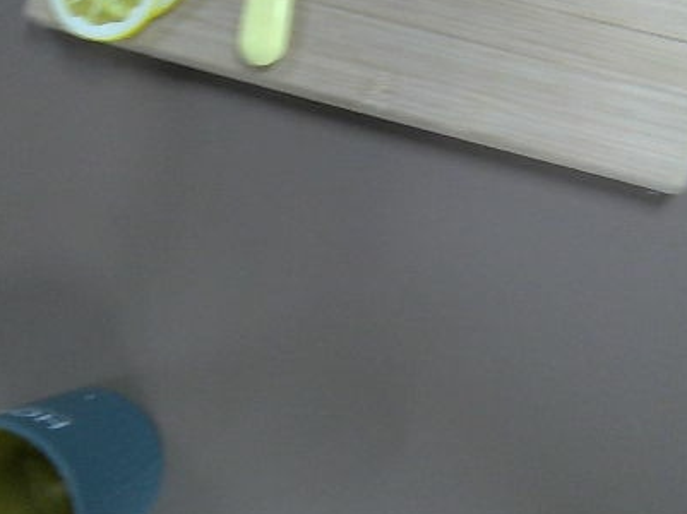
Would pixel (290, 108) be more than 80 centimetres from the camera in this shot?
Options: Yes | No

No

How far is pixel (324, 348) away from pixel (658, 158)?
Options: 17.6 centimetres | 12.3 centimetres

17.6 centimetres

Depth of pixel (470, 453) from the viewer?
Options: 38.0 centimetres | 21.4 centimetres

38.0 centimetres

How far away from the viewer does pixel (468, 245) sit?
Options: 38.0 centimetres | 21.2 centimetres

38.0 centimetres

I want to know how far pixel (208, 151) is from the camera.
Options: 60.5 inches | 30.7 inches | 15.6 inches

15.6 inches

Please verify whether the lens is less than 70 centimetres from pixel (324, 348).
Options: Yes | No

Yes

